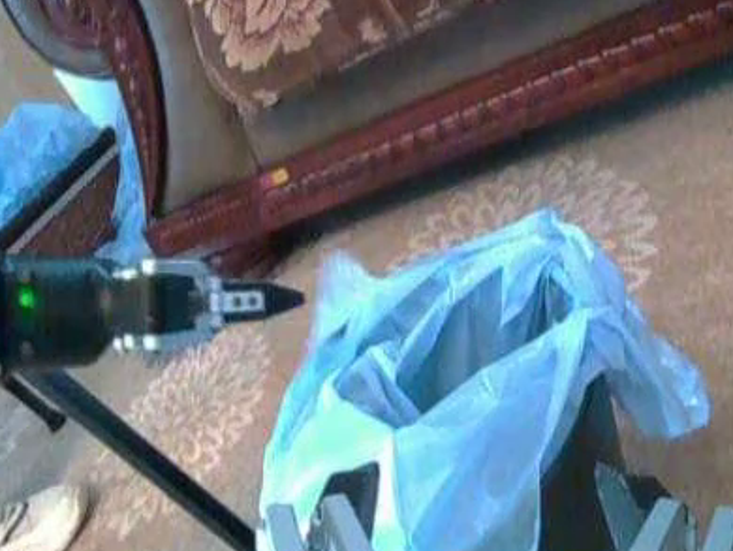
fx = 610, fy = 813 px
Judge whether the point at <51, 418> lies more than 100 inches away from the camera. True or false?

False

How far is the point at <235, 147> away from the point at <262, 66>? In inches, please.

Approx. 8 inches

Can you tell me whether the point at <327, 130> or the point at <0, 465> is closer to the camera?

The point at <327, 130>

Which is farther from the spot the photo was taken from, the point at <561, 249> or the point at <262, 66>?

The point at <262, 66>

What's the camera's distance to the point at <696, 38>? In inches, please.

Approx. 32 inches

